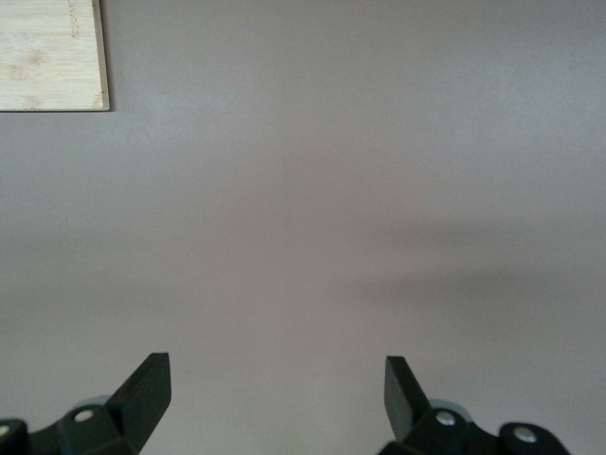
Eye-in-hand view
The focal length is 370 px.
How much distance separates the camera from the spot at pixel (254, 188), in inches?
20.6 in

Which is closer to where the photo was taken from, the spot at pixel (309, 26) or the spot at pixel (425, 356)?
the spot at pixel (309, 26)

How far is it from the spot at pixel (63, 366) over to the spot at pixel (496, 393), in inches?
27.5 in

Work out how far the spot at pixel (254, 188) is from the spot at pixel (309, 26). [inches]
8.9 in

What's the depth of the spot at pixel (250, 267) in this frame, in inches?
21.5 in

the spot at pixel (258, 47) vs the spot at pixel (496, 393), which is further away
the spot at pixel (496, 393)

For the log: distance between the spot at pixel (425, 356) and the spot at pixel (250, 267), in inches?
12.0 in

